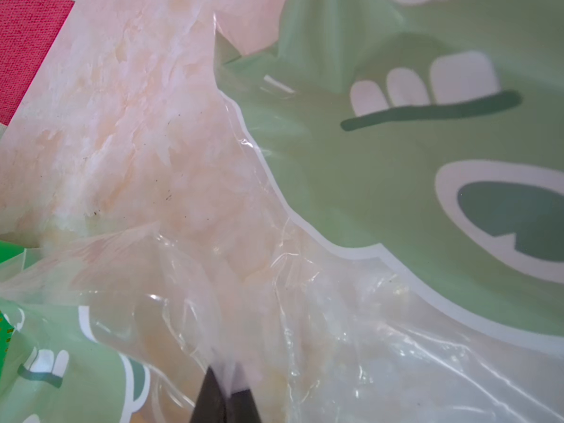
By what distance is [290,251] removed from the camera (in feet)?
0.60

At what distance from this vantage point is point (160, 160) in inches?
8.93

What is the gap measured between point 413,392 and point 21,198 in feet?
1.25

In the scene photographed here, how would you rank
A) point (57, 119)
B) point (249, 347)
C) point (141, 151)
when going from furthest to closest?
point (57, 119), point (141, 151), point (249, 347)

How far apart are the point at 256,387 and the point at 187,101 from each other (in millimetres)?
181

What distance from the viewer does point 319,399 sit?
172 mm

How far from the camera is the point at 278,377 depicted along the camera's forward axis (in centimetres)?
18.0

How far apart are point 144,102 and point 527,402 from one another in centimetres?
26.8

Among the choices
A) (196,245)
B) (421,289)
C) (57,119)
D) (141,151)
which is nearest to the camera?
(421,289)

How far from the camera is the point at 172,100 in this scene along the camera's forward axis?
0.746 ft

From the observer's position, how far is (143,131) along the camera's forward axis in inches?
9.30

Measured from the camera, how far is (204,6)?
8.80 inches

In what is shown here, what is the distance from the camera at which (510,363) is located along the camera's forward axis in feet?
0.48

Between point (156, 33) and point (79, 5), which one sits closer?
point (156, 33)

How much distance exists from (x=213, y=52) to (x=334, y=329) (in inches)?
7.12

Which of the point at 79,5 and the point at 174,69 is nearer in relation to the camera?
the point at 174,69

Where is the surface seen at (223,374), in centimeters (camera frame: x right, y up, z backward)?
(-1.7, -4.2, -8.8)

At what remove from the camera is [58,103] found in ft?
0.94

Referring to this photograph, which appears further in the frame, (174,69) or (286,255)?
(174,69)

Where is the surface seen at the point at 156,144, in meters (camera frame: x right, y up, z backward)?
(-0.097, 0.048, -0.230)

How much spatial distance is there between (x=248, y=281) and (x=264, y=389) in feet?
0.18

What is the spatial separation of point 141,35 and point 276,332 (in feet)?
0.79

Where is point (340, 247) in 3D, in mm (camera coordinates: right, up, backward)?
(28, -17, -173)
